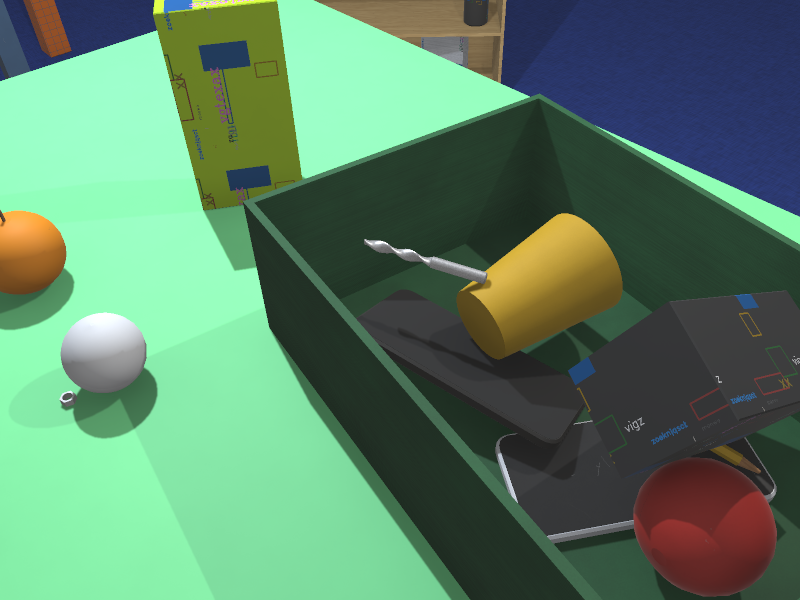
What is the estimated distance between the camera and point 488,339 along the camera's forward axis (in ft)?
1.63

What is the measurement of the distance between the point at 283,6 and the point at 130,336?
0.71 m

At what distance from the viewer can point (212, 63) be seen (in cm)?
60.3

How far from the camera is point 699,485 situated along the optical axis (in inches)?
14.89

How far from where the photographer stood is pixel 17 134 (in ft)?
2.66

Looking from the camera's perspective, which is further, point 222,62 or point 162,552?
point 222,62

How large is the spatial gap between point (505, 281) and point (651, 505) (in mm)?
164

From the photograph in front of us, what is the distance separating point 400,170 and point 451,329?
126mm

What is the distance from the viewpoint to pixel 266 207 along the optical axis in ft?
1.65

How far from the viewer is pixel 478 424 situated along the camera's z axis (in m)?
0.50

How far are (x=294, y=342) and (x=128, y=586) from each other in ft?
0.61

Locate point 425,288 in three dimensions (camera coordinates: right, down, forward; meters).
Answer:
(0.021, -0.009, 0.601)

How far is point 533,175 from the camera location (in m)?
0.64

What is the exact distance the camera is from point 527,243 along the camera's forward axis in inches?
19.74

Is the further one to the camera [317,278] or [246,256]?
[246,256]

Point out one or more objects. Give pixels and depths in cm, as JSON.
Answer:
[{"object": "box", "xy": [693, 378], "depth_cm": 35.3}]

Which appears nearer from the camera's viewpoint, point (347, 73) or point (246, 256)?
point (246, 256)

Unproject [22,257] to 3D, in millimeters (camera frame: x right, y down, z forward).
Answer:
(-294, -33, 574)
